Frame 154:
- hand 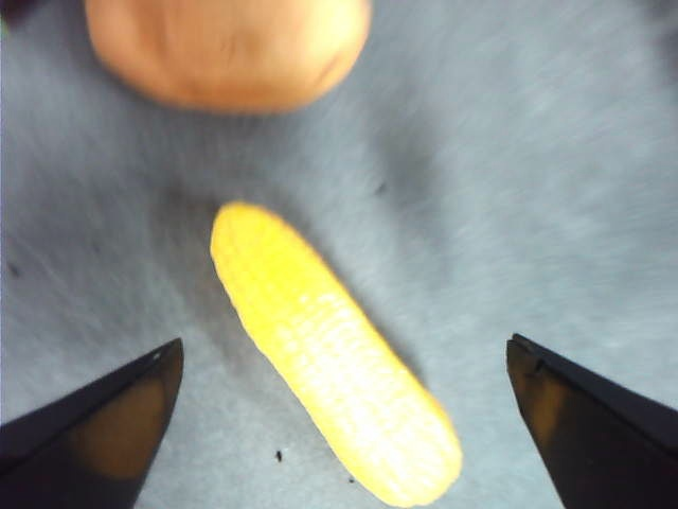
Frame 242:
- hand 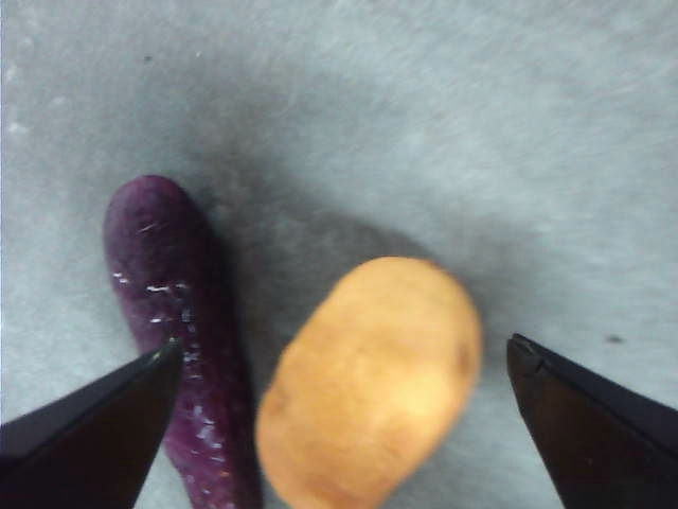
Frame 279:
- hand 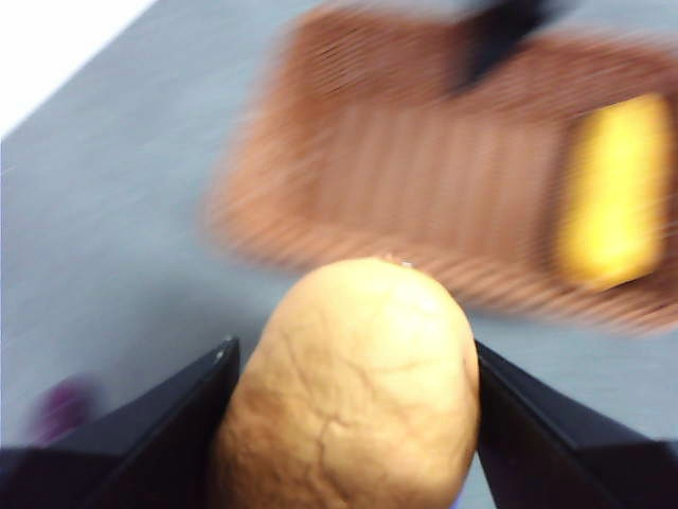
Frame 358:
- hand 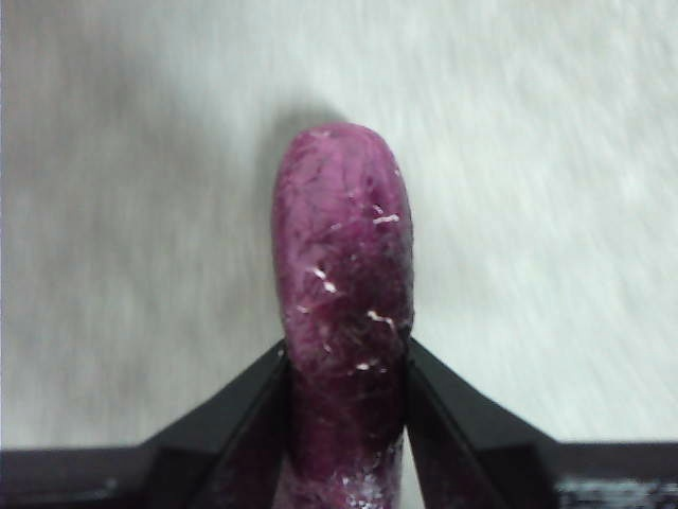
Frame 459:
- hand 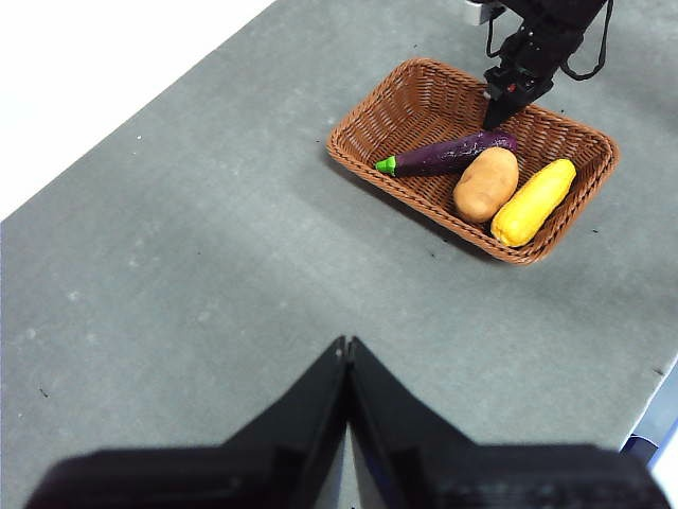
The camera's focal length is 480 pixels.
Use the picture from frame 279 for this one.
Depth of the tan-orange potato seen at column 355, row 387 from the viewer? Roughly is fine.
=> 87 mm
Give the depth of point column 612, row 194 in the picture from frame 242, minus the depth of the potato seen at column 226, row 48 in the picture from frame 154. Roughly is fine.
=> 26 mm
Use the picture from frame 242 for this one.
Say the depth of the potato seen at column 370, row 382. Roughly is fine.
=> 146 mm
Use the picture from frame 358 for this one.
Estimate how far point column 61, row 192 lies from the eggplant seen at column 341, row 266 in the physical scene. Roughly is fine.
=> 101 mm
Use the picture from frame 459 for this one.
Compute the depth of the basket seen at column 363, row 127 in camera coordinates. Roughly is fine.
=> 618 mm
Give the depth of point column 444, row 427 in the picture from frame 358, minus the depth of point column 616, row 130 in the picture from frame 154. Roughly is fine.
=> -167 mm
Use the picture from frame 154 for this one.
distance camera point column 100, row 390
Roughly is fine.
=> 98 mm
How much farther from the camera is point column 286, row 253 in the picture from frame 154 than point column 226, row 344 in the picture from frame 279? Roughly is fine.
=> 51 mm
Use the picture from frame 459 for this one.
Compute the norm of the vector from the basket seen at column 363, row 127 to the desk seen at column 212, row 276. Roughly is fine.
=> 269 mm
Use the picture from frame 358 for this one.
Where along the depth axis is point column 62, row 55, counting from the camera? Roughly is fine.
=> 150 mm
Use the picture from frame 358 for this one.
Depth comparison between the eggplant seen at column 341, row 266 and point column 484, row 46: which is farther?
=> point column 484, row 46
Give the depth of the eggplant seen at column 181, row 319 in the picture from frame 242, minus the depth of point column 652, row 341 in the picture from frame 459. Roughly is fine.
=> -291 mm
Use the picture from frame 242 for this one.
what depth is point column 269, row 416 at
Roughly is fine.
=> 161 mm
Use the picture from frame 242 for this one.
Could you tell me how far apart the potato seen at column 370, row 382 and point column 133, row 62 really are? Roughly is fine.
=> 211 mm
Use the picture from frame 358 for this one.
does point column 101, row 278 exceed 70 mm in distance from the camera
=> yes
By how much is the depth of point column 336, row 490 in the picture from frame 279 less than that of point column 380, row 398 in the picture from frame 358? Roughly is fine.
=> 26 mm
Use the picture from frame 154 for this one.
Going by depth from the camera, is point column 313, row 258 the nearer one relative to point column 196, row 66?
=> no
